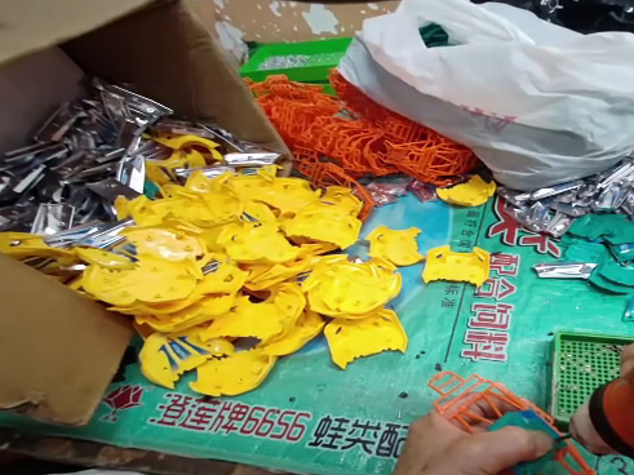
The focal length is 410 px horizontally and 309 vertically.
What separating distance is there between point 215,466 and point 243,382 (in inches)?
3.08

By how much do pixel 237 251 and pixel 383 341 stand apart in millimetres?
171

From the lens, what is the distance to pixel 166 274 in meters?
0.41

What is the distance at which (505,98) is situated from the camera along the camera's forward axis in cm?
36.6

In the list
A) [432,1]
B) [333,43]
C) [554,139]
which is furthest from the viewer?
[333,43]

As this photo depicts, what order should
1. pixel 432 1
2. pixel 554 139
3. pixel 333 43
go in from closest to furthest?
pixel 554 139, pixel 432 1, pixel 333 43

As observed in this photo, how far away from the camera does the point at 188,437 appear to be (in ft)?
1.13

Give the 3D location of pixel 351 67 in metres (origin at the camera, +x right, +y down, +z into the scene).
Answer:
(0.046, -0.270, 0.532)

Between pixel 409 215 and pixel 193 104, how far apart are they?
0.30 m

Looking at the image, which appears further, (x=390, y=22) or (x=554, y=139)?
(x=390, y=22)

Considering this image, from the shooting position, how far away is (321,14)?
2.724 ft

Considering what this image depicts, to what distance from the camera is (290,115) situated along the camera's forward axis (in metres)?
0.56

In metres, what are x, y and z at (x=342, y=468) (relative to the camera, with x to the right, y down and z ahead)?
(0.015, 0.212, 0.276)

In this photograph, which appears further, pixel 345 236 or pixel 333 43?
pixel 333 43

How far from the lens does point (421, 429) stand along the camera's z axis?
0.23m

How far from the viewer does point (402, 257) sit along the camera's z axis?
43.2 cm

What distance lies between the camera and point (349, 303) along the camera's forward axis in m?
0.37

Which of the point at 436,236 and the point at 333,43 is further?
the point at 333,43

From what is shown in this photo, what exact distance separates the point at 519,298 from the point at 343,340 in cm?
17.0

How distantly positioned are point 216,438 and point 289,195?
0.31 metres

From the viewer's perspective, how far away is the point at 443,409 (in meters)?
0.23

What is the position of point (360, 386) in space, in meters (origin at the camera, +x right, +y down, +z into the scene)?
(0.033, 0.161, 0.329)

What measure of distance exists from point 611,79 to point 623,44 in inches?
2.13
